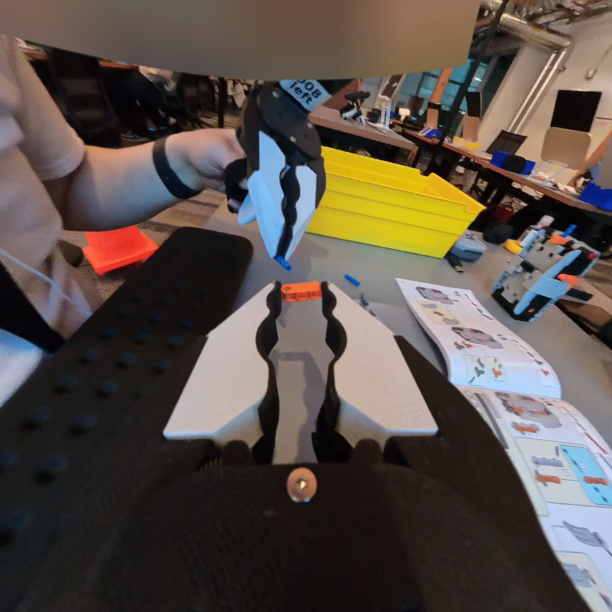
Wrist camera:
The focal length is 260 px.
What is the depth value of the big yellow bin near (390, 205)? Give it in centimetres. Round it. 40 cm
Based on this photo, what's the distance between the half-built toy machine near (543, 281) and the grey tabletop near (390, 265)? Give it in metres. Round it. 0.19 m
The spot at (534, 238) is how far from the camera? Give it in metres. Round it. 0.34 m
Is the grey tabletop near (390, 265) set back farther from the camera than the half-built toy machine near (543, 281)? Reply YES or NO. YES
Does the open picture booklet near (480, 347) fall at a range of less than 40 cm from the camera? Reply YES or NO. YES
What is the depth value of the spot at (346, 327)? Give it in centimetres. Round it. 10 cm
